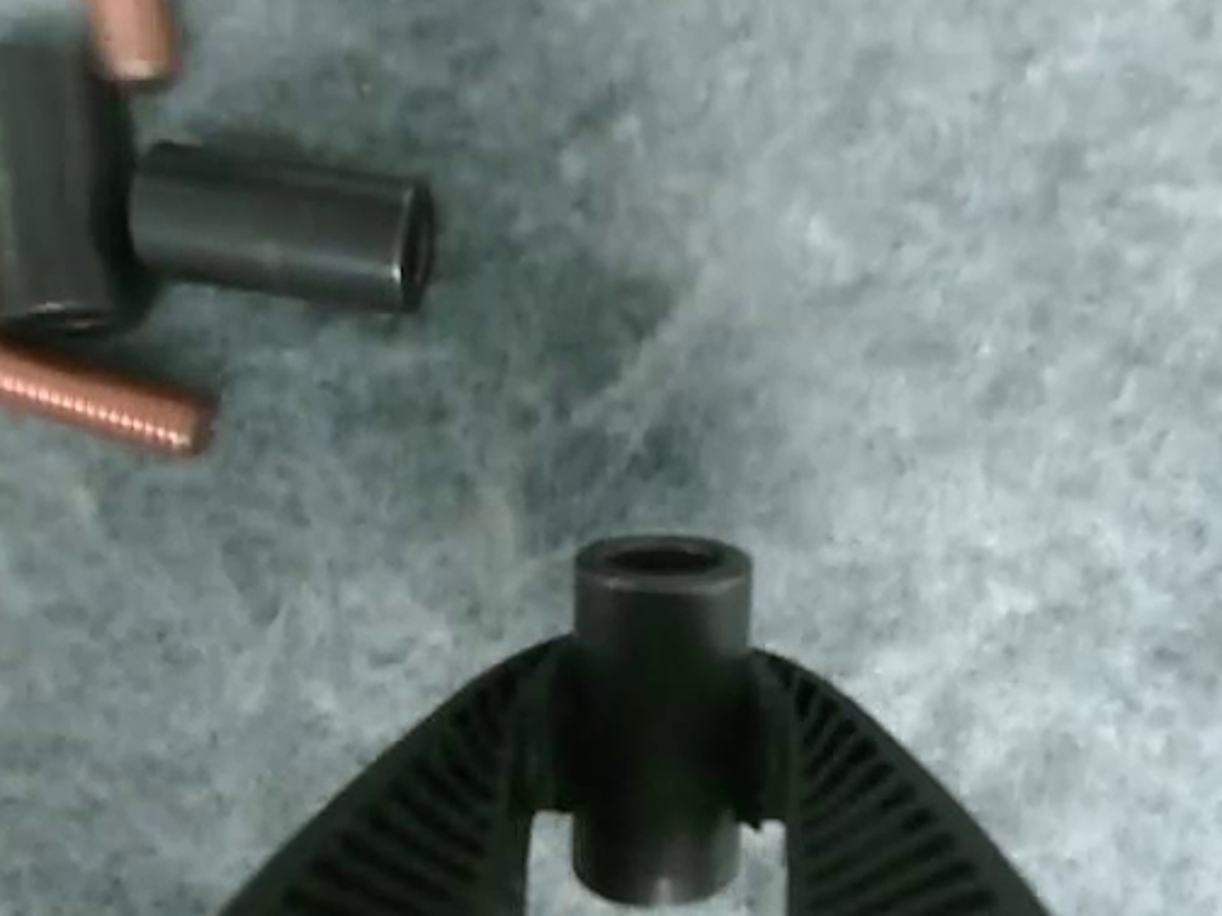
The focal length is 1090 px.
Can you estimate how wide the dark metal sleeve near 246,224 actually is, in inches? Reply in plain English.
It's about 0.6 in across.
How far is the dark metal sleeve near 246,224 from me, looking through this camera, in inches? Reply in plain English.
Approximately 5.3 in.
